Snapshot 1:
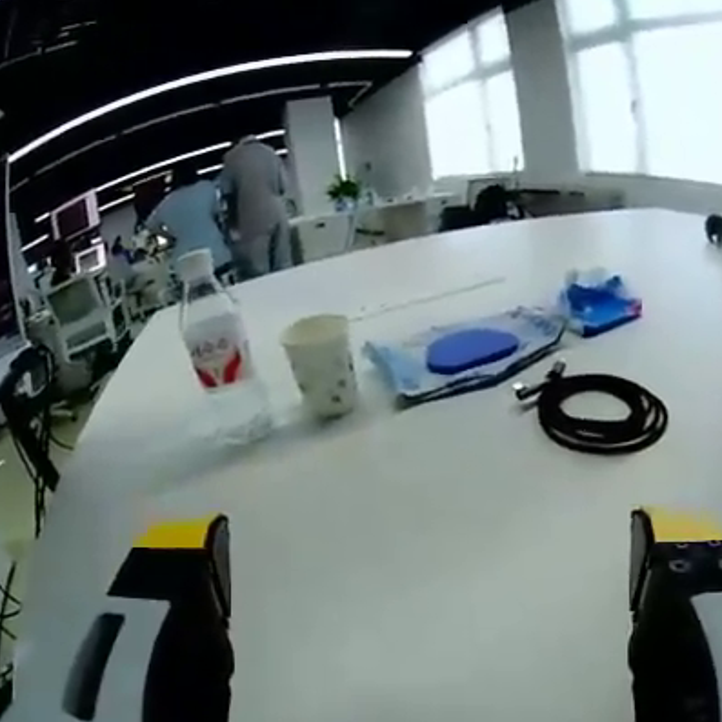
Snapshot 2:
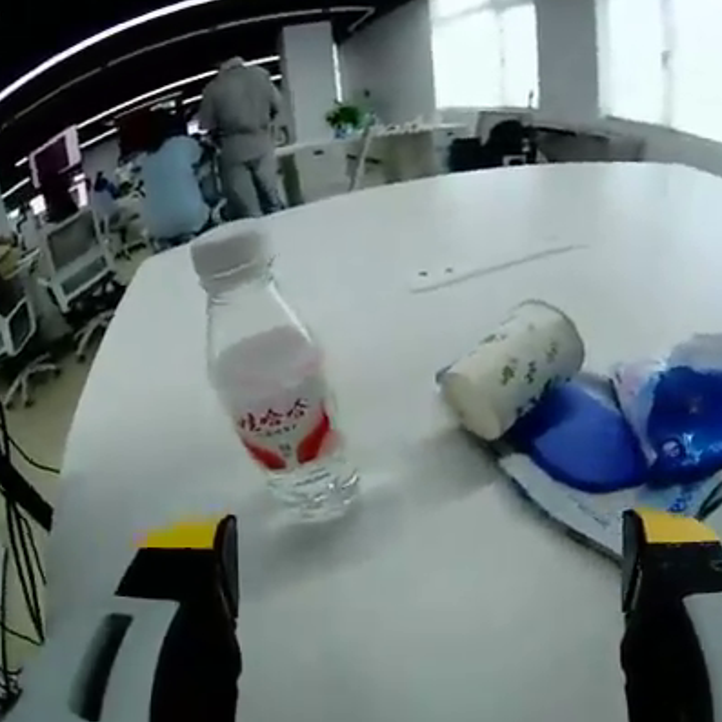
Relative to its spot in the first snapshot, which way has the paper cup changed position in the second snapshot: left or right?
right
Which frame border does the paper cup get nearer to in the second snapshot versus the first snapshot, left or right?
right
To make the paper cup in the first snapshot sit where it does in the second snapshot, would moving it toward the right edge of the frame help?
yes
